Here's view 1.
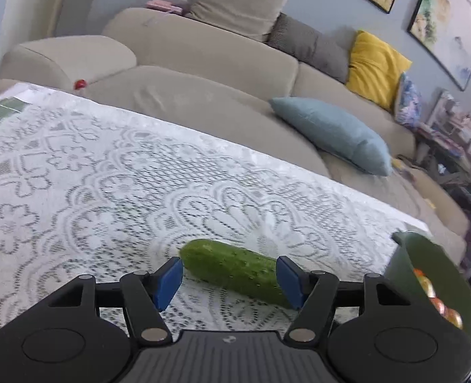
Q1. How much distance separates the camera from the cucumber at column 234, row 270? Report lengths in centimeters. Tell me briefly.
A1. Roughly 19.5 cm.

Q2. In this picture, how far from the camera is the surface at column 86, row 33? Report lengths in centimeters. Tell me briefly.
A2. Around 106.4 cm.

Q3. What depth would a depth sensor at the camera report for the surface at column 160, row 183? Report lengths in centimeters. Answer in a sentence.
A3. Its depth is about 30.7 cm.

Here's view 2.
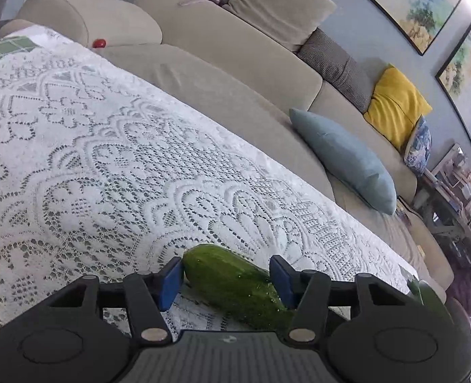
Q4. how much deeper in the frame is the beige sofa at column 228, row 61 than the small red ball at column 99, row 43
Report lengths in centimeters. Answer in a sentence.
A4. My estimate is 54.2 cm.

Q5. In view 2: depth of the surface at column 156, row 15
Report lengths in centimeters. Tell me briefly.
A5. Somewhere near 89.9 cm.

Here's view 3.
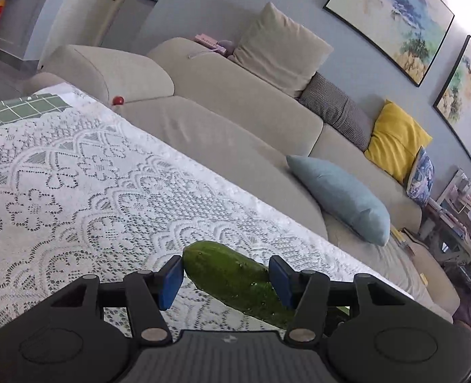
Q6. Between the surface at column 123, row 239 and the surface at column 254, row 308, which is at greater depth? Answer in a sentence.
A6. That would be the surface at column 123, row 239.

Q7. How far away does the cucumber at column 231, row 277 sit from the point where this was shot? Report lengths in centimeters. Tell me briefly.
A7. 14.3 cm.

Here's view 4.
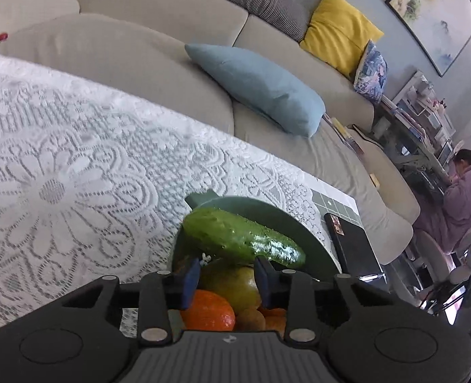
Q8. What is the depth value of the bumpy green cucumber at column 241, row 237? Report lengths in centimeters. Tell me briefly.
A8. Close to 19.1 cm.

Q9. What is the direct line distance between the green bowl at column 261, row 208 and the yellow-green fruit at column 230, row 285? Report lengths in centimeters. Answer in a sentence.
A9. That's roughly 9.3 cm.

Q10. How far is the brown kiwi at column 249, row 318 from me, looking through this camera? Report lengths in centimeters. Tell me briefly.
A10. Maybe 18.8 cm.

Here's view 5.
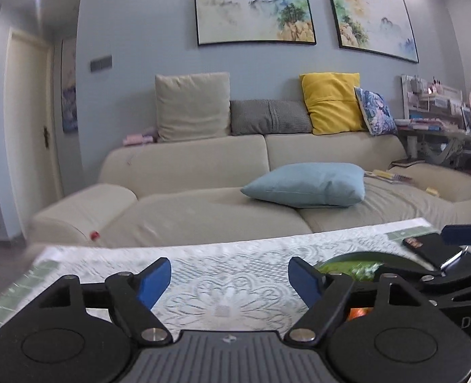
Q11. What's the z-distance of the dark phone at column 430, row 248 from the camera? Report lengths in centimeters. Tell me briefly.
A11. Around 46.5 cm.

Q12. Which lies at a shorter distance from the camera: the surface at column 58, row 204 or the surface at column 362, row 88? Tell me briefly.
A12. The surface at column 58, row 204, it seems.

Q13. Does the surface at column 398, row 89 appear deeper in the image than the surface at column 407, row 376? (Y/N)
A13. Y

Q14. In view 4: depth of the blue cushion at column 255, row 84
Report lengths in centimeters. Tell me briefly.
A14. Looks like 65.2 cm.

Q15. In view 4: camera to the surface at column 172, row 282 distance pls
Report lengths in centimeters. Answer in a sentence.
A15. The camera is 9.8 cm from the surface at column 172, row 282.

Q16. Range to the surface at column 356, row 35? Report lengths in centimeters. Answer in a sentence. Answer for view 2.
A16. I'd estimate 109.8 cm.

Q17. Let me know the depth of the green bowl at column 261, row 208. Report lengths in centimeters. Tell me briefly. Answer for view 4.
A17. Estimated at 26.6 cm.

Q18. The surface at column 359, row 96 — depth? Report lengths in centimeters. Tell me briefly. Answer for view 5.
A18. Estimated at 140.5 cm.

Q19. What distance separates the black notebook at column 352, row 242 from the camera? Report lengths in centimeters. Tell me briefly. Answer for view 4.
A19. 47.5 cm, roughly.

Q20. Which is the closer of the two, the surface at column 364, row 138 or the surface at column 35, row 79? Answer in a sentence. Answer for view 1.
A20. The surface at column 35, row 79 is the nearer one.

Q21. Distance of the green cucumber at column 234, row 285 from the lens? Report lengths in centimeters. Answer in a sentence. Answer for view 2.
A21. I'd say 14.2 cm.

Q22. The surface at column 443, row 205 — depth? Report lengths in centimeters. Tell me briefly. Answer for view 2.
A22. 122.7 cm or so.

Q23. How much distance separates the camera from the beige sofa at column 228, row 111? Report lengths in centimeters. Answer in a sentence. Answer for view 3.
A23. I'd estimate 119.1 cm.

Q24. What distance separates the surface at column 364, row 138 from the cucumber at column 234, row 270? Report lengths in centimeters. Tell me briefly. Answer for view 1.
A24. About 70.4 cm apart.

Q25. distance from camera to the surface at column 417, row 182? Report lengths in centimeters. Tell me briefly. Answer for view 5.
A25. 105.5 cm from the camera.

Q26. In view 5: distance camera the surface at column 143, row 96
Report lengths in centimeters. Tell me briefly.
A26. Close to 146.4 cm.

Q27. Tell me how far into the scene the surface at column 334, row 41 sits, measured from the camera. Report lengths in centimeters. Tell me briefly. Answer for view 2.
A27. Looks like 110.1 cm.

